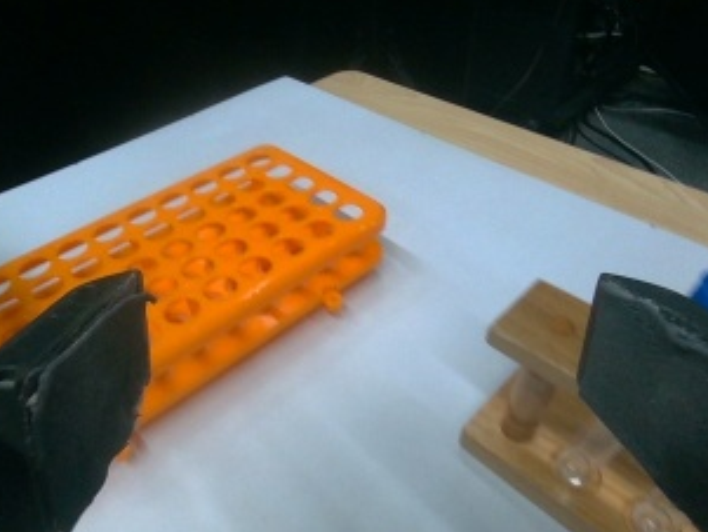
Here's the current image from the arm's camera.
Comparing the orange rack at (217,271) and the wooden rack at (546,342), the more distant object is the orange rack.
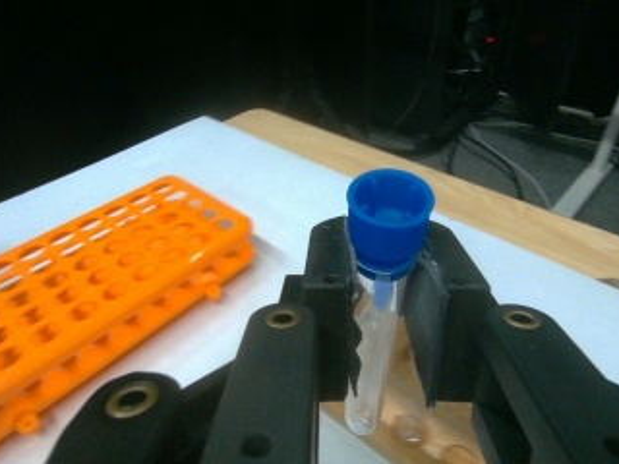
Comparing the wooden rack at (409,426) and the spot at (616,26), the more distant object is the spot at (616,26).
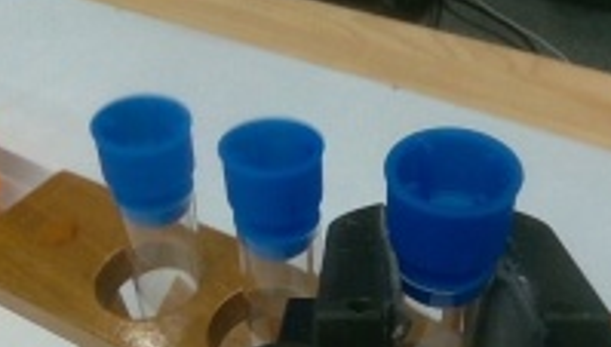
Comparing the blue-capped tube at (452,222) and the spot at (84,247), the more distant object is the spot at (84,247).
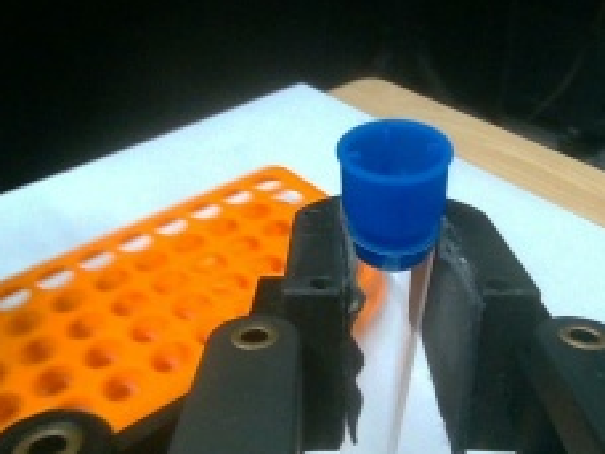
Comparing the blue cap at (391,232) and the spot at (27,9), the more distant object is the spot at (27,9).
